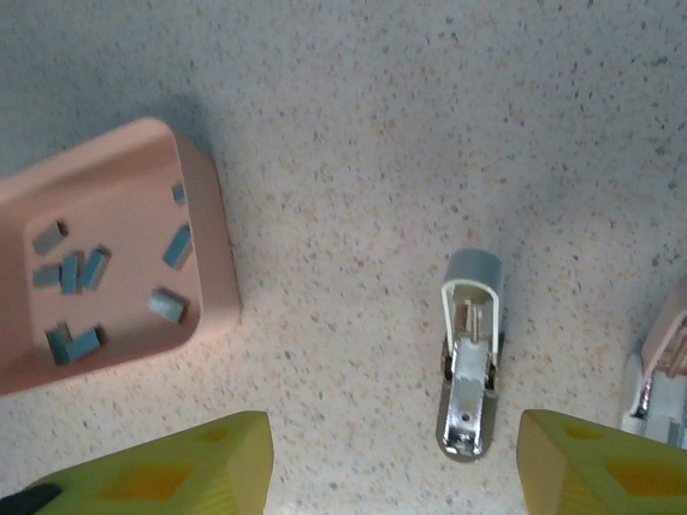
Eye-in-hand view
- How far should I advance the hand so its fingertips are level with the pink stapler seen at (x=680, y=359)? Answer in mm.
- 79 millimeters.
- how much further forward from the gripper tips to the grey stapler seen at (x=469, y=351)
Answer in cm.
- 10.3 centimeters.
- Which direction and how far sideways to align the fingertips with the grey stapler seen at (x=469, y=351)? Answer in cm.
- Right by 3.5 centimeters.
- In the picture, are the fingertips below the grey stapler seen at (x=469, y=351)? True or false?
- True.
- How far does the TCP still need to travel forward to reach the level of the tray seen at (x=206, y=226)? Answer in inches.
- 6.7 inches.
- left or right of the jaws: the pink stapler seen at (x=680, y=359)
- Right.
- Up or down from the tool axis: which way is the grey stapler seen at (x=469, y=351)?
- Down.
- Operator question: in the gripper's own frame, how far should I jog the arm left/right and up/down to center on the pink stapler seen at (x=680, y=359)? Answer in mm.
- Right by 113 millimeters; down by 43 millimeters.
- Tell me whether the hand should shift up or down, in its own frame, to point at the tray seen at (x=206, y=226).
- Down.
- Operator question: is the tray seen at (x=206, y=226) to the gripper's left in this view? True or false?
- True.
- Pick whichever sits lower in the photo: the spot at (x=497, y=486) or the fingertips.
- The spot at (x=497, y=486).
